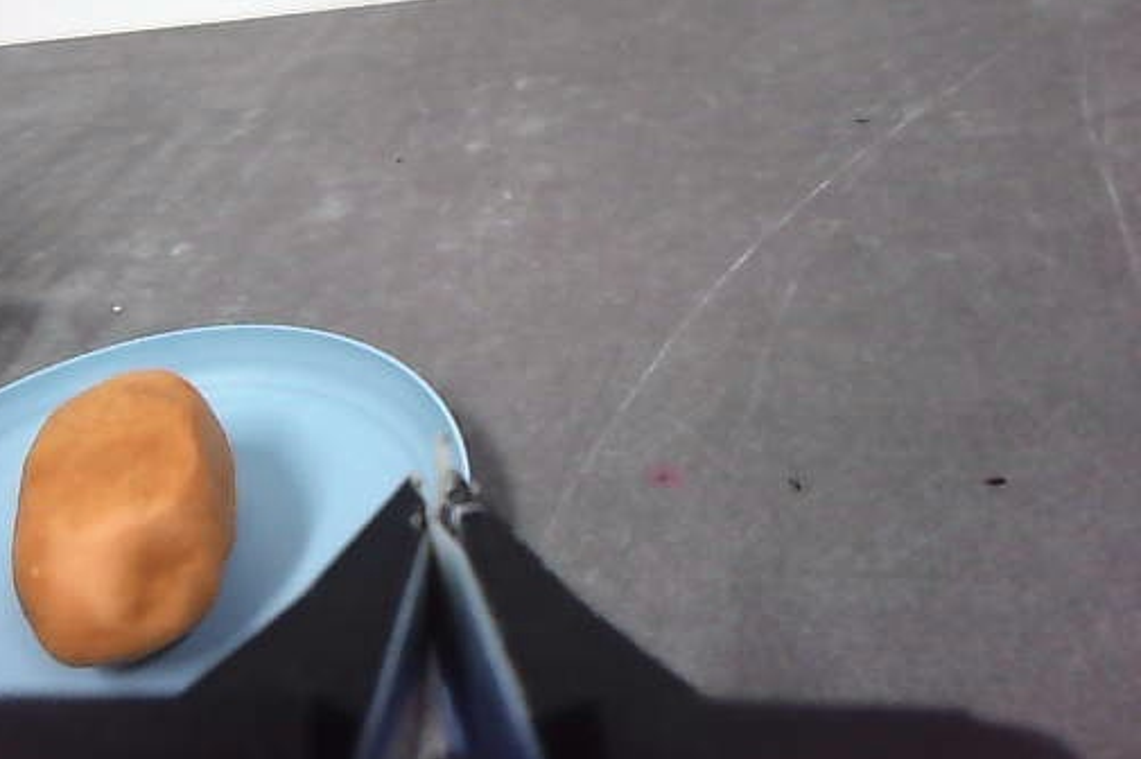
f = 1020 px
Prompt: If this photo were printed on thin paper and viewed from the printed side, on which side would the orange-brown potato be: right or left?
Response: left

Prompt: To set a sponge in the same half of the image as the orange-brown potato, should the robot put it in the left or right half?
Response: left

